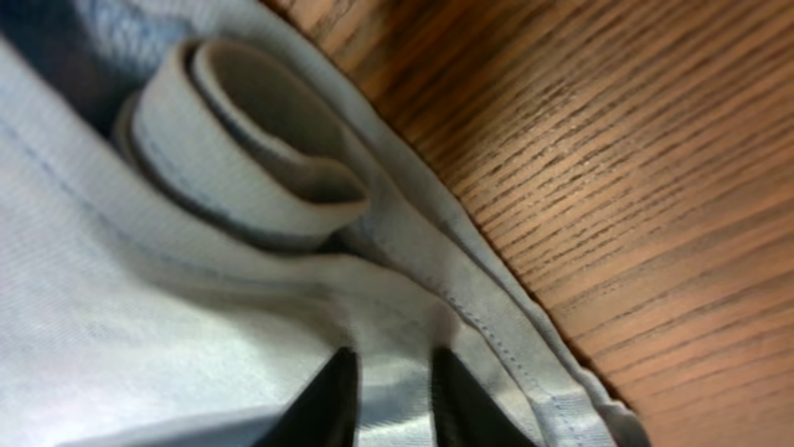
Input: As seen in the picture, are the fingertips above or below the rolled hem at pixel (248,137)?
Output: below
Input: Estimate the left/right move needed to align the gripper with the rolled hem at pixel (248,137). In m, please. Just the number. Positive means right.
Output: -0.022
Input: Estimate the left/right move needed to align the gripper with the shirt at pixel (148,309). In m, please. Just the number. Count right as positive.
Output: -0.051
